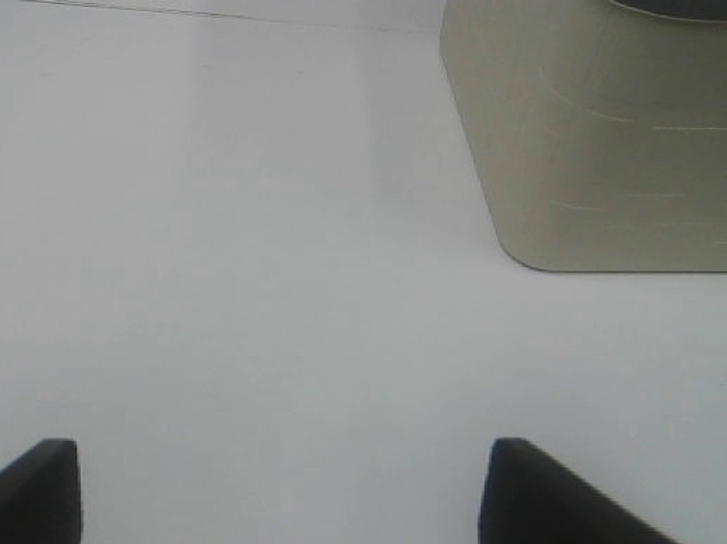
In this picture, the beige container at (589, 138) is left of the gripper or right?
right

Do the fingers need to come up or go down in the wrist cam's view to aim at the beige container at (589, 138)?
up

At what distance from the camera does the beige container at (589, 138) appear, in centimeters?
37.6

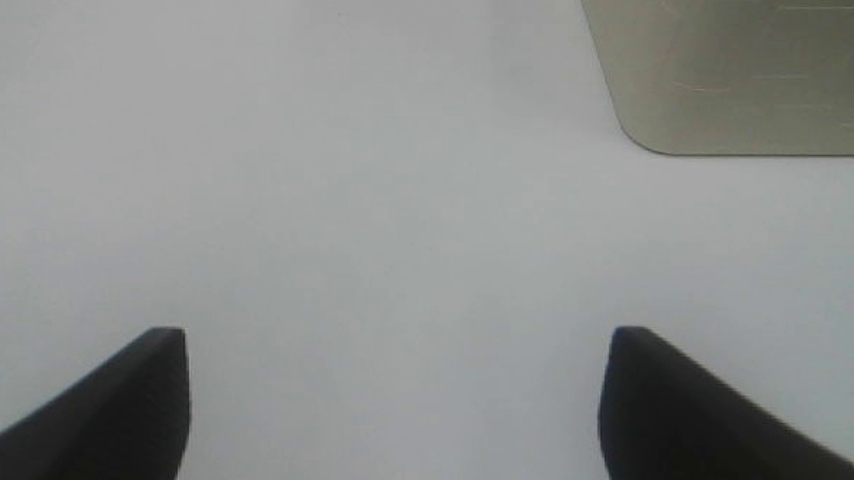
In this picture, the beige container at (718, 20) is left of the gripper or right?
right

Do the fingers need to come up or go down in the wrist cam's view to aim at the beige container at (718, 20)?
up

At what distance from the camera does the beige container at (718, 20) appear, in centimeters?
37.7

